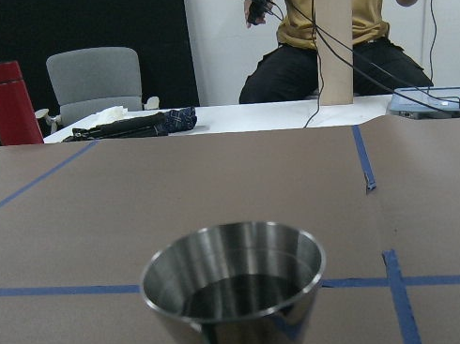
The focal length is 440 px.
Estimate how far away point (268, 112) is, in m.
1.212
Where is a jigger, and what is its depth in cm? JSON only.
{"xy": [231, 290], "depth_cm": 13.6}
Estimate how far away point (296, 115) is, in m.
1.152
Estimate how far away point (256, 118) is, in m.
1.157
